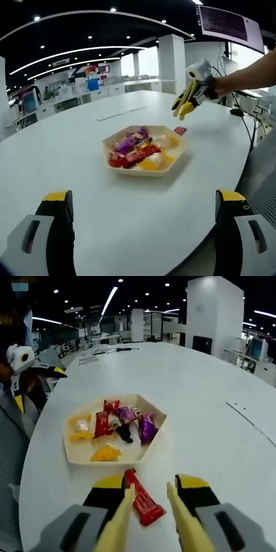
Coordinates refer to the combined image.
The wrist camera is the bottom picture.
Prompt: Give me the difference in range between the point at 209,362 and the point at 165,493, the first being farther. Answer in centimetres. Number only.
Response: 60.7

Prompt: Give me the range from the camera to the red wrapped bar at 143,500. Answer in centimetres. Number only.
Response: 14.9

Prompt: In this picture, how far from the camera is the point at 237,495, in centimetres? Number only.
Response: 13.4

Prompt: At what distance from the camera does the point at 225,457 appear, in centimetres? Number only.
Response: 19.9

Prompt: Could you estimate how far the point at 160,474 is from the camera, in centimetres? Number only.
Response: 19.1

